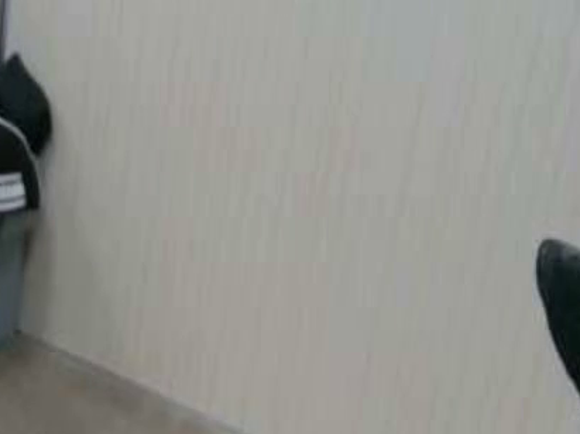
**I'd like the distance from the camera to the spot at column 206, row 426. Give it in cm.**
The spot at column 206, row 426 sits about 120.5 centimetres away.

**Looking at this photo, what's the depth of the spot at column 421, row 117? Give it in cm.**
It's about 110.4 centimetres away.

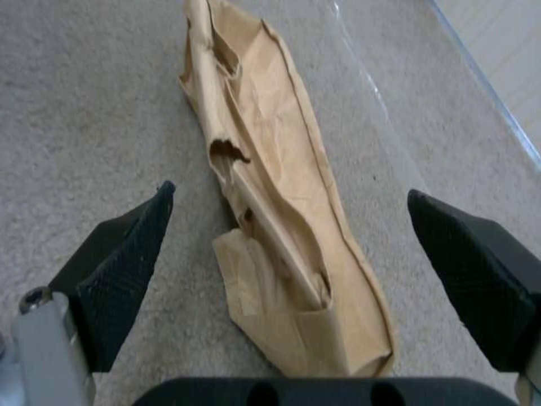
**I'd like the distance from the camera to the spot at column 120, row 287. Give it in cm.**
The spot at column 120, row 287 sits about 7.9 centimetres away.

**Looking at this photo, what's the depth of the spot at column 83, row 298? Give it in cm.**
It's about 6.4 centimetres away.

